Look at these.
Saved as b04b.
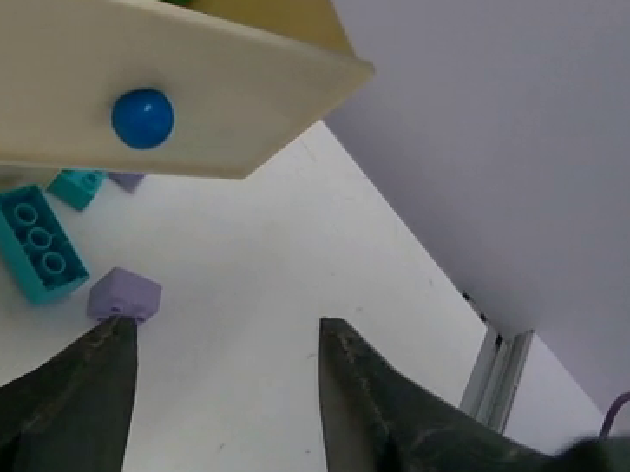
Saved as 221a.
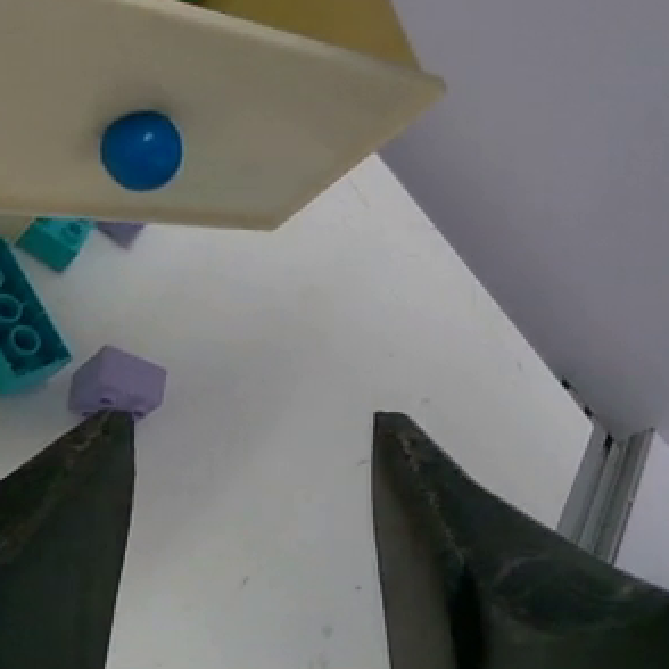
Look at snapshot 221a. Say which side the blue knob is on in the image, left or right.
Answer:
left
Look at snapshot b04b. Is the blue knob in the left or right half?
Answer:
left
